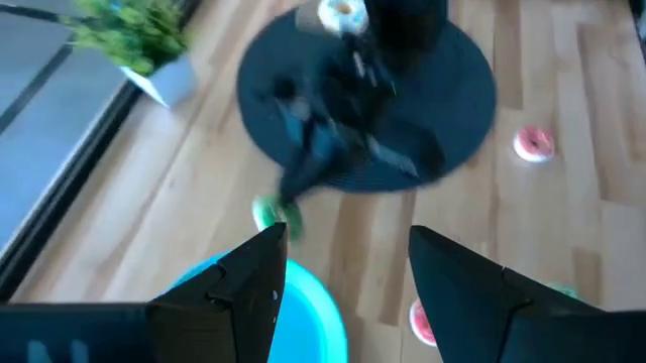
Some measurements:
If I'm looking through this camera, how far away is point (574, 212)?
409 mm
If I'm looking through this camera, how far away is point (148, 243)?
392 mm
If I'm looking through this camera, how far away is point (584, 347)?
46 mm
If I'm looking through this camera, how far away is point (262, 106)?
489 mm
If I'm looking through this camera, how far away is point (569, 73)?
523 mm
